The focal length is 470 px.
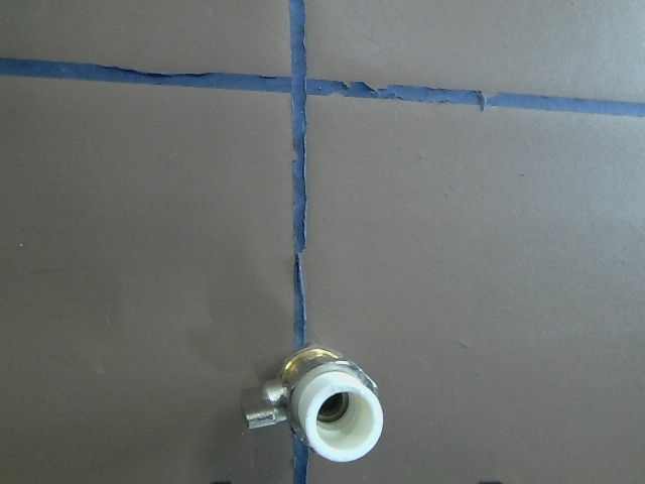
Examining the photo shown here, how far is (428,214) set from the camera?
307 millimetres

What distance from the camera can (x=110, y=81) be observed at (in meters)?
0.271

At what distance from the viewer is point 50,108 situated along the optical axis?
264 mm

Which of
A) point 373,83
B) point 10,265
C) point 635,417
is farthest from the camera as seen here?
point 635,417

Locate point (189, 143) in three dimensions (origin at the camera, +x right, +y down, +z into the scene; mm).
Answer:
(-79, -60, 279)

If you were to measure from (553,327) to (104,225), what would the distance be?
295 mm

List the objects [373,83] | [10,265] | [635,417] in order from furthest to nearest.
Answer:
[635,417]
[373,83]
[10,265]

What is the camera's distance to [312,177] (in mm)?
293

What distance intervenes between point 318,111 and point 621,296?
0.818 ft

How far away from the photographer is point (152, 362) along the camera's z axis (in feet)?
0.878

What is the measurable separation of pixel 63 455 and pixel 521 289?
295 millimetres

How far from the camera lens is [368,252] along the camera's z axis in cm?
29.7

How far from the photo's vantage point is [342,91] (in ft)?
0.982

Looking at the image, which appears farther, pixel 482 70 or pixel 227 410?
pixel 482 70

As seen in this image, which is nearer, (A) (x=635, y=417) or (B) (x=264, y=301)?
(B) (x=264, y=301)

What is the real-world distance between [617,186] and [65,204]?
36.5cm

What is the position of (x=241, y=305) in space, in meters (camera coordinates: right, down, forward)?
(-0.049, 0.036, 0.279)

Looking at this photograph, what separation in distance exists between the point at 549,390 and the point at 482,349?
58 millimetres

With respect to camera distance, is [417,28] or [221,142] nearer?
[221,142]

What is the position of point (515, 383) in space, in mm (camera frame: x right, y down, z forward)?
(128, 93, 313)

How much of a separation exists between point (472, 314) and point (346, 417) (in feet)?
0.452

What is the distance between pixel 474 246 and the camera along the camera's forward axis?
31.2cm

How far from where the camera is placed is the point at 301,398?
0.197 meters
